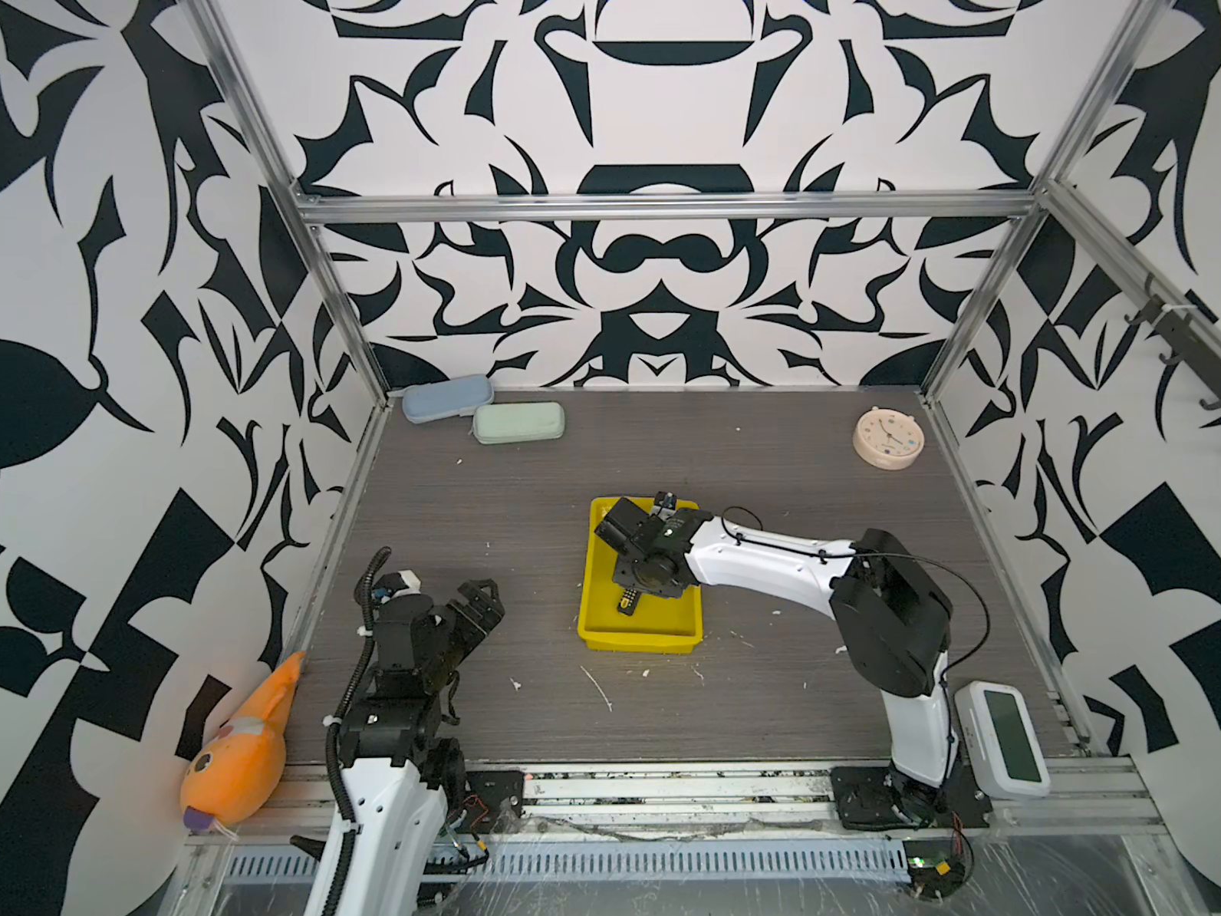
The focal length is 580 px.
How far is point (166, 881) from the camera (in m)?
0.700
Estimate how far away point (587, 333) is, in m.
1.176
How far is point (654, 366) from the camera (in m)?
1.245
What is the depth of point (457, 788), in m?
0.674
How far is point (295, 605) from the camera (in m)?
0.975
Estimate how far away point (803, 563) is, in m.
0.551
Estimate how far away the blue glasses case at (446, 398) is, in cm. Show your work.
Endpoints: (401, 407), (492, 388)
Physical span: about 18.4 cm
Span in the image = sqrt((492 - 401)^2 + (407 - 388)^2) = 93 px
Depth = focal length * physical span / span in the image = 580 * 18.4 / 93 = 114.8 cm
